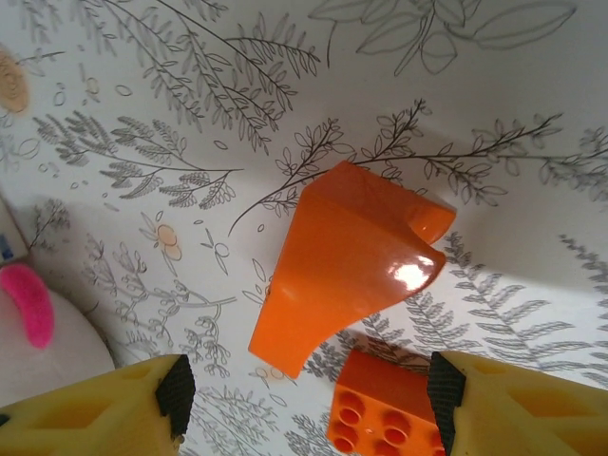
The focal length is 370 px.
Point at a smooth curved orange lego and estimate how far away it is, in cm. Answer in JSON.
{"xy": [347, 257], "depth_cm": 9.3}
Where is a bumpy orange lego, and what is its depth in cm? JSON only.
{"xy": [385, 413], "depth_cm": 12.6}
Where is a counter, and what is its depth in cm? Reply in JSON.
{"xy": [532, 238], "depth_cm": 10.4}
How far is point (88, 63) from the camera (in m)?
0.145
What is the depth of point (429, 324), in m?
0.128
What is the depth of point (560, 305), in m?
0.107
